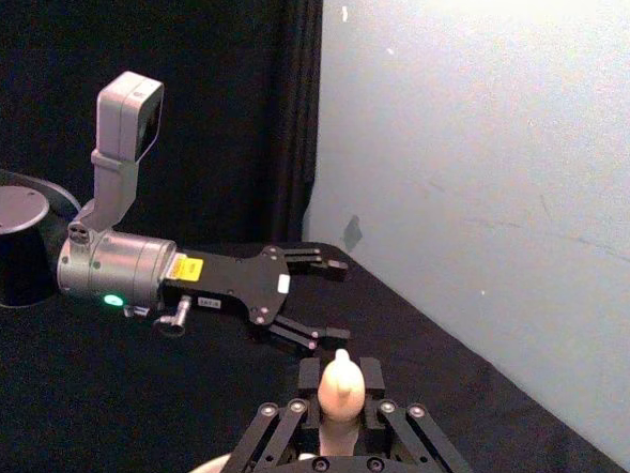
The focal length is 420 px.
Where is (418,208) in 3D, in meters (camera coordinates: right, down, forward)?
(0.156, -0.043, 0.631)

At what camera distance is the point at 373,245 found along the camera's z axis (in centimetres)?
75.0

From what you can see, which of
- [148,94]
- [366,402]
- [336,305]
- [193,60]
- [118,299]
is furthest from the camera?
[193,60]

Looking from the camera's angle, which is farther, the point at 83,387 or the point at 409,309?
the point at 409,309

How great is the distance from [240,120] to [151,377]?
63.1cm

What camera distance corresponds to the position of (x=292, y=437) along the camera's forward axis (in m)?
0.121

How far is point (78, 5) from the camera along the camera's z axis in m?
0.741

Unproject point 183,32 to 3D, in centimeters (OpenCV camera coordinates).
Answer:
(-25.8, -40.0, 82.5)

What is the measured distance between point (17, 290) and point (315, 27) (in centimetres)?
78.7

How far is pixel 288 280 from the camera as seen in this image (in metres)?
0.346

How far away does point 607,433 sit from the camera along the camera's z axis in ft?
1.257

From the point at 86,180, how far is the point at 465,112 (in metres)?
0.706

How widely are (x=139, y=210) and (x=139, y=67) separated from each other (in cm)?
28.0

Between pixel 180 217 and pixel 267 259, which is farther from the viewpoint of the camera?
pixel 180 217

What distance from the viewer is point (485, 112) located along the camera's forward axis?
0.504 m

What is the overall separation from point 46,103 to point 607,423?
0.943 meters

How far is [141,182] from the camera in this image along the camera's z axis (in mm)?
869

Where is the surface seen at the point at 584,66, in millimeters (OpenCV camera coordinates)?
(255, -160, 392)

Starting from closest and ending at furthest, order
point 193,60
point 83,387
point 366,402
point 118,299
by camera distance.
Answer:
1. point 366,402
2. point 118,299
3. point 83,387
4. point 193,60

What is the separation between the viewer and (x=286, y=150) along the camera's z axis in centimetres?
94.1

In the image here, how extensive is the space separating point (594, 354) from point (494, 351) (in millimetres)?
123

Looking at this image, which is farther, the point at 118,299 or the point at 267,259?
the point at 267,259

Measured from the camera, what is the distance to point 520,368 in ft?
1.539
